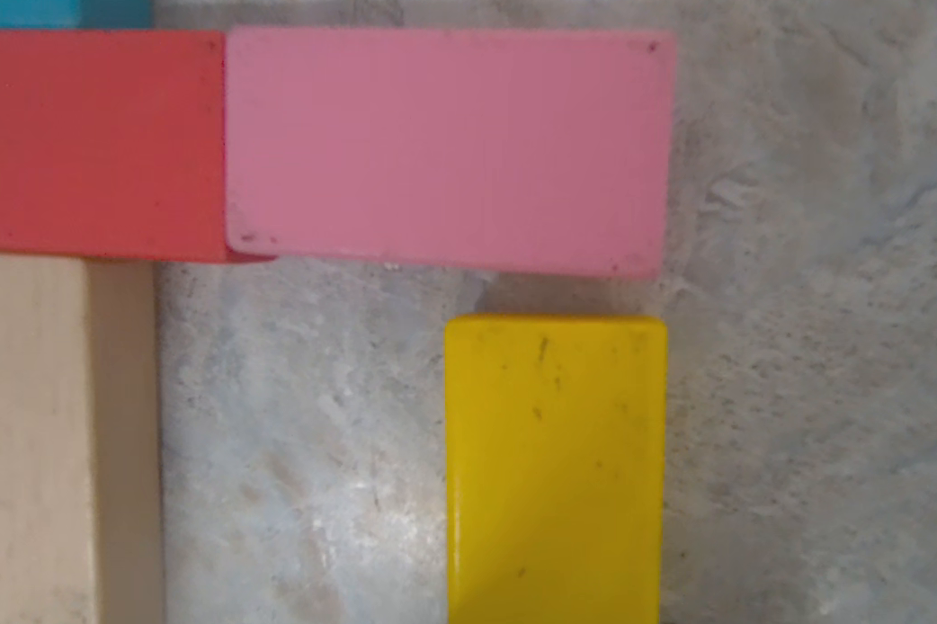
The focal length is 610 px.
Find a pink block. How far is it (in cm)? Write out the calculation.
Position in the image: (418, 147)
Edge pixels: (226, 150), (668, 154)
Apparent size = √((668 − 226)² + (154 − 150)²) = 442 px
True size ≈ 6.0 cm
Distance = focal length × true size / apparent size = 610 × 6.0 / 442 = 8.3 cm
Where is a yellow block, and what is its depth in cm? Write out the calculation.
Position in the image: (556, 386)
Edge pixels: (449, 565), (659, 565)
Apparent size = 659 − 449 = 210 px
True size ≈ 2.8 cm
Distance = focal length × true size / apparent size = 610 × 2.8 / 210 = 8.1 cm
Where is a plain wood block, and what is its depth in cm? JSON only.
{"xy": [40, 330], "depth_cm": 9.3}
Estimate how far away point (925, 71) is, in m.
0.084
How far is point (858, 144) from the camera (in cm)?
8.6
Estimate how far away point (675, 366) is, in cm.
9.3
